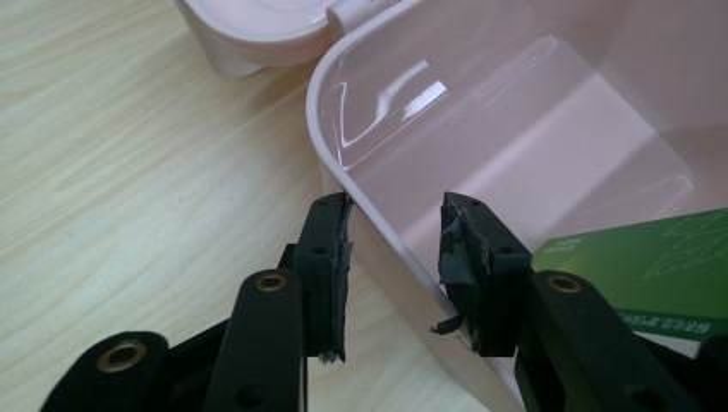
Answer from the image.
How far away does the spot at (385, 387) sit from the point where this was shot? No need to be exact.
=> Close to 201 millimetres.
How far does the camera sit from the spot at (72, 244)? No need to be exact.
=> It's 204 millimetres away.
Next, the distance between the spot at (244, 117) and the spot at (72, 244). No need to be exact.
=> About 118 millimetres.
